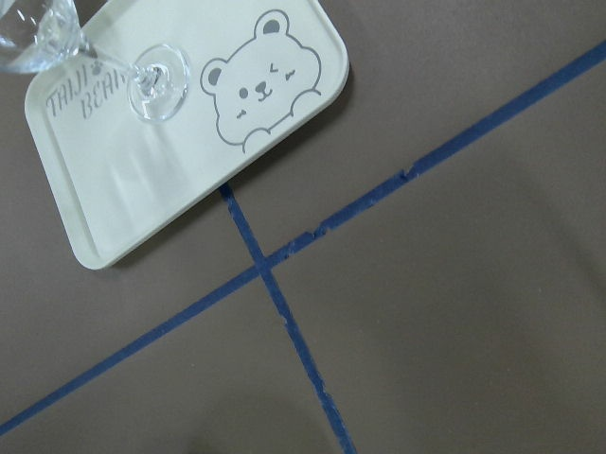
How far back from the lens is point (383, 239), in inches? The camera is 12.1 in from point (383, 239).
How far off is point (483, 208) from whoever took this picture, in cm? Point (483, 208) sits about 28.3 cm away.
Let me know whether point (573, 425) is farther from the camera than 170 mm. Yep
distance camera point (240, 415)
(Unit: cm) 34.6 cm.
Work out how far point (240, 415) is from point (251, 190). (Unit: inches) I'd say 7.1 in.
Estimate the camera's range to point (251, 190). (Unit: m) It's 0.354 m away.
